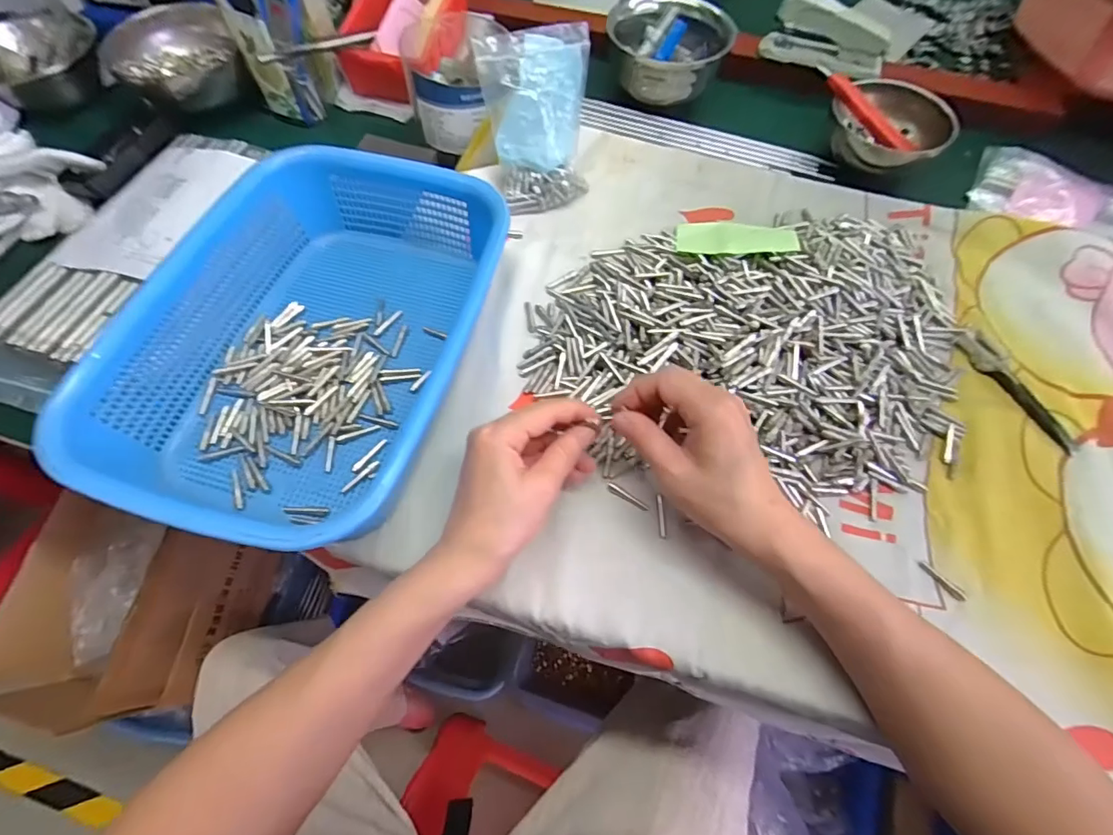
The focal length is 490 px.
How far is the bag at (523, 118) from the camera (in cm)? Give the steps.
Edges: (528, 28), (554, 209)
True span ≈ 15.7 cm
Apparent span = √((554 − 528)² + (209 − 28)²) = 183 px
Depth = focal length × true span ÷ apparent span = 490 × 15.7 ÷ 183 = 42.0 cm
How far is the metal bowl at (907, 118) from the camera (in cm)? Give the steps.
Edges: (831, 126), (960, 125)
True span ≈ 12.5 cm
Apparent span = √((960 − 831)² + (126 − 125)²) = 129 px
Depth = focal length × true span ÷ apparent span = 490 × 12.5 ÷ 129 = 47.5 cm
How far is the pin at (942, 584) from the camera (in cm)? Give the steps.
Edges: (917, 562), (965, 600)
True span ≈ 3.8 cm
Apparent span = √((965 − 917)² + (600 − 562)²) = 61 px
Depth = focal length × true span ÷ apparent span = 490 × 3.8 ÷ 61 = 30.5 cm
